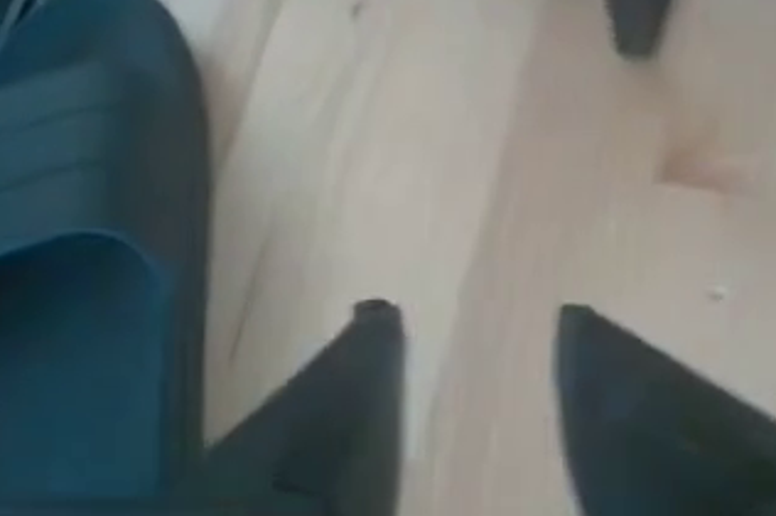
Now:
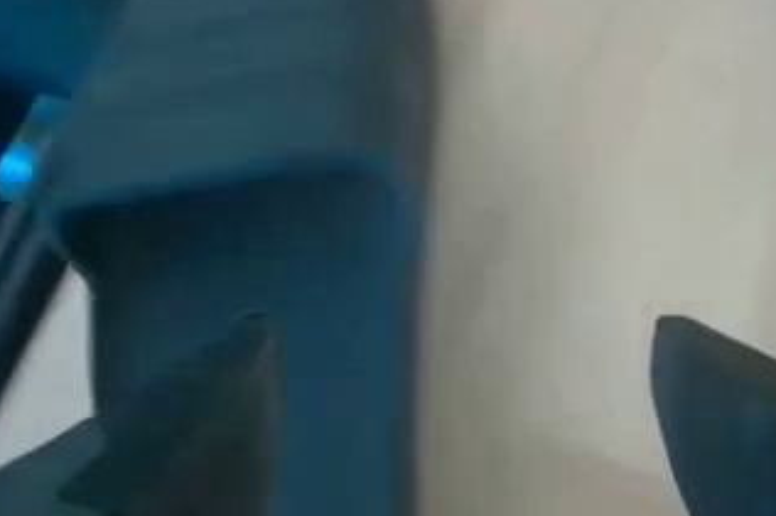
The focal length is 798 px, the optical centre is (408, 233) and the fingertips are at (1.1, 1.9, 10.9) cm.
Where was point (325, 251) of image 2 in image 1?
[98, 304]
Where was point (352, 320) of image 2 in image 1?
[121, 358]
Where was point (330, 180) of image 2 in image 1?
[106, 249]
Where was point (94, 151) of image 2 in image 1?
out of view
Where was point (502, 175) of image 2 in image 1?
[266, 220]
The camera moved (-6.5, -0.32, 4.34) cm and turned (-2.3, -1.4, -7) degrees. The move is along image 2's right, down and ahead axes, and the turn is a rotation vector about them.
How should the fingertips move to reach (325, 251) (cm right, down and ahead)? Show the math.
In image 1: (98, 304)
Lens distortion: small
With the camera's turn undone = (98, 304) rotated by (2.3, 1.4, 7) degrees = (116, 235)
Shift in x = 116 − 325 = -209 px
Pixels from centre = 116 − 408 = -292 px
Depth = (focal length × move right − pixels from centre × move ahead) / shift = (798 × (-6.5) − (-292) × 4.34) / (-209) = (-5187 − (-1267.28)) / (-209) = -3919.72 / (-209) = 18.8 cm
Right of the camera = (x − centre x) × depth / focal length = (325 − 408) × 18.8 / 798 = -2.0 cm
Down from the camera = (y − centre y) × depth / focal length = (251 − 233) × 18.8 / 798 = 0.4 cm
Offset = (right, down, depth) − fingertips = (-2.0, 0.4, 18.8) − (1.1, 1.9, 10.9) = (-3.1, -1.5, 7.9) cm
Between the fingers? no
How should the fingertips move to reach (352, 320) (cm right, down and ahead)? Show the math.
In image 1: (121, 358)
Lens distortion: small
With the camera's turn undone = (121, 358) rotated by (2.3, 1.4, 7) degrees = (133, 290)
Shift in x = 133 − 352 = -219 px
Pixels from centre = 133 − 408 = -275 px
Depth = (focal length × move right − pixels from centre × move ahead) / shift = (798 × (-6.5) − (-275) × 4.34) / (-219) = (-5187 − (-1193.5)) / (-219) = -3993.5 / (-219) = 18.2 cm
Right of the camera = (x − centre x) × depth / focal length = (352 − 408) × 18.2 / 798 = -1.3 cm
Down from the camera = (y − centre y) × depth / focal length = (320 − 233) × 18.2 / 798 = 2.0 cm
Offset = (right, down, depth) − fingertips = (-1.3, 2.0, 18.2) − (1.1, 1.9, 10.9) = (-2.4, 0.1, 7.3) cm
Between the fingers? no
